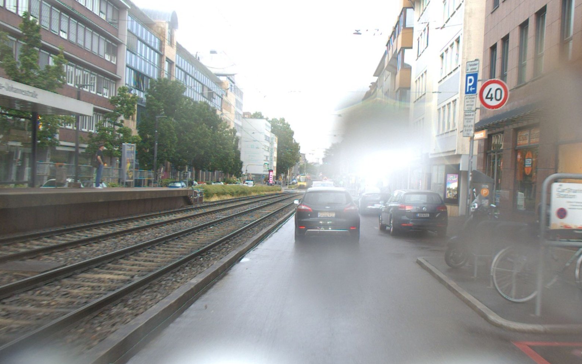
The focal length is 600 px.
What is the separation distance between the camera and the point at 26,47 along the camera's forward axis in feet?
117

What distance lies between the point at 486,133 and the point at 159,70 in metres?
57.8

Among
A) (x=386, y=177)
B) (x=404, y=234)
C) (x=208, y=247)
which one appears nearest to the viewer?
(x=208, y=247)

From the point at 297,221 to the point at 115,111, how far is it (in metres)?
36.3

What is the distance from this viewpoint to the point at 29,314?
7488mm

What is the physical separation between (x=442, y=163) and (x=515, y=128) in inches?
507

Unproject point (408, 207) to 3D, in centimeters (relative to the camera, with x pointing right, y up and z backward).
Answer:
(370, -77, -1864)

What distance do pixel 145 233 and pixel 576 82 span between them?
12456mm

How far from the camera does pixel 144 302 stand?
7.98 m

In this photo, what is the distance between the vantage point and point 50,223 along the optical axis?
1912 cm

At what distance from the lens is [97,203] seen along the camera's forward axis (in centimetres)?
2292

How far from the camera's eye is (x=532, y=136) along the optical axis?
18613 mm

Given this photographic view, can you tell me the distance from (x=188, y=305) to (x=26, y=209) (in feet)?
38.9

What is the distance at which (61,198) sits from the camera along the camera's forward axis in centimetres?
1825

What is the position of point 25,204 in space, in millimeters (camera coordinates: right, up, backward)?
(-6985, -574, -16043)

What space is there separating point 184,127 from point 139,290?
5961cm

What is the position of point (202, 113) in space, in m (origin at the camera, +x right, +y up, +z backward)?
(-10.11, 7.41, -68.93)

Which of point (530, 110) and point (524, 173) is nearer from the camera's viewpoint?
point (530, 110)

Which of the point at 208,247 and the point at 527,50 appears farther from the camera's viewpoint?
the point at 527,50

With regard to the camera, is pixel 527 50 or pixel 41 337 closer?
pixel 41 337

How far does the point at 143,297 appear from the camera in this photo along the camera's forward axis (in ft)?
28.0

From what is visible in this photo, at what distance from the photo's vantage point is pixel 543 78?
17447mm

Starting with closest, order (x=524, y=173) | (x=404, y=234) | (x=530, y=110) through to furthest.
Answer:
(x=530, y=110)
(x=404, y=234)
(x=524, y=173)
